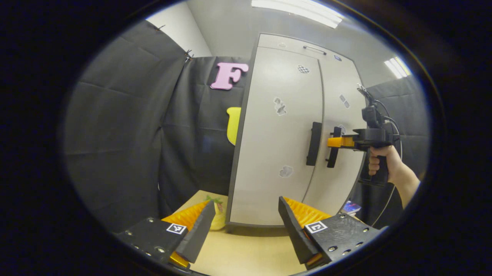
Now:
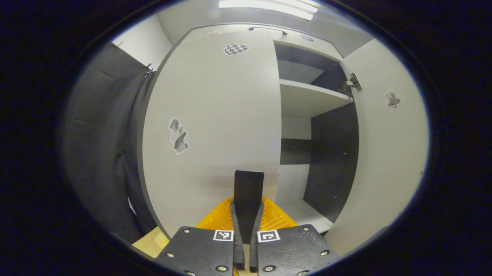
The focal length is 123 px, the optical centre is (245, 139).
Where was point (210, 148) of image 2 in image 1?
[296, 114]
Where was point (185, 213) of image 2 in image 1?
[274, 151]
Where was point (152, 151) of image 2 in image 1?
[261, 113]
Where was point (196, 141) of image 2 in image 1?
[290, 110]
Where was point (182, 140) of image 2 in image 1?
[282, 108]
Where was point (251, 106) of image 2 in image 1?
[312, 99]
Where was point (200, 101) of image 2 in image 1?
[291, 92]
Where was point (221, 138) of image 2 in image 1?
[301, 111]
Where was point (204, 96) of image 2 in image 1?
[292, 90]
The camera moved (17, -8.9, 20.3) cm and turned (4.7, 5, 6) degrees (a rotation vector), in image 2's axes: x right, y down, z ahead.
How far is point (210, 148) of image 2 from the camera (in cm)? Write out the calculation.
In image 1: (296, 114)
Lens distortion: too large to triangulate
Estimated depth ≈ 17.3 cm
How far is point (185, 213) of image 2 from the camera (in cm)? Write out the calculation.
In image 1: (274, 151)
Lens distortion: too large to triangulate
Estimated depth ≈ 16.5 cm
